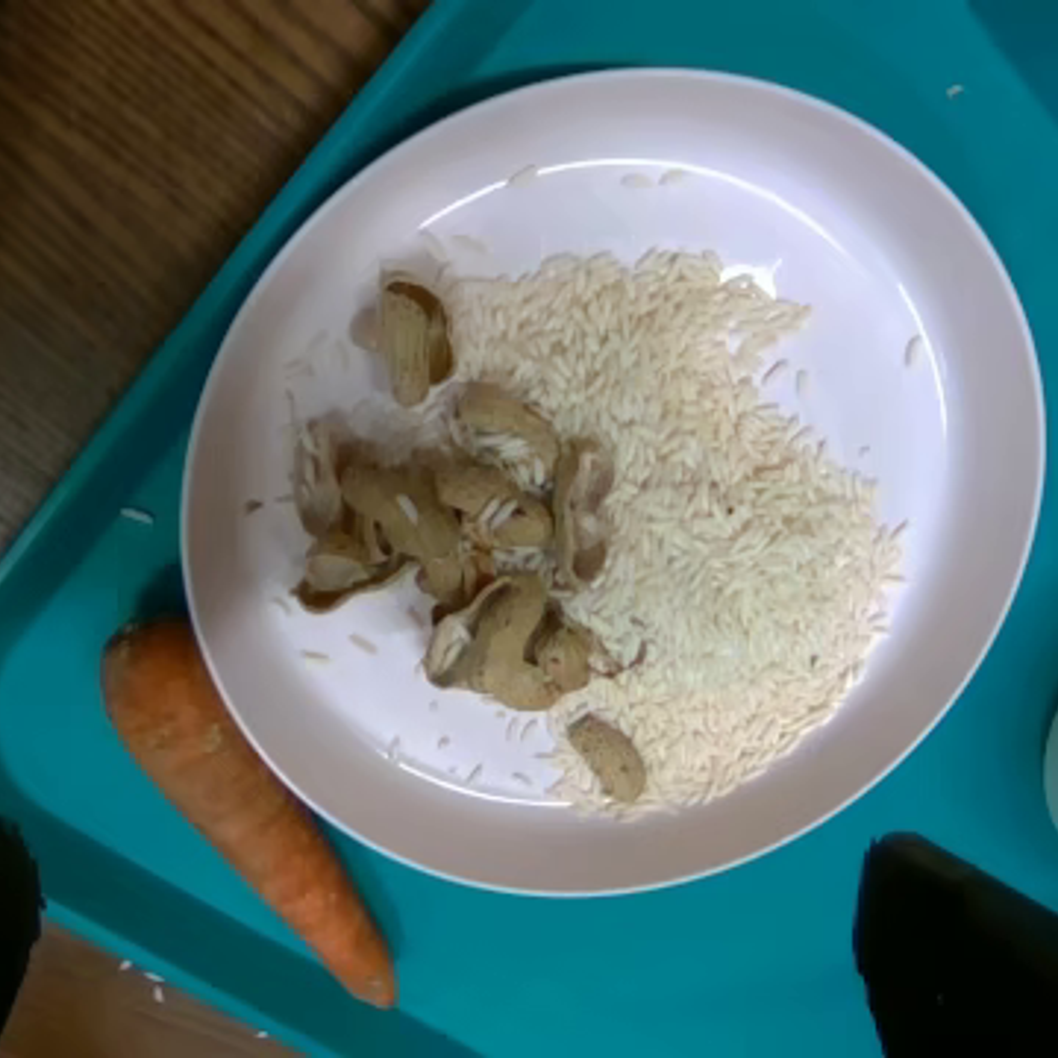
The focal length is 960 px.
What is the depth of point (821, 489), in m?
0.219
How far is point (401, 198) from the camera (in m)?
0.183
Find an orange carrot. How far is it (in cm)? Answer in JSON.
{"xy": [183, 736], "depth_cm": 20.1}
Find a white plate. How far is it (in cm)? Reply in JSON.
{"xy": [809, 201], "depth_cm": 19.5}
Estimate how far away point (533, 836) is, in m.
0.240
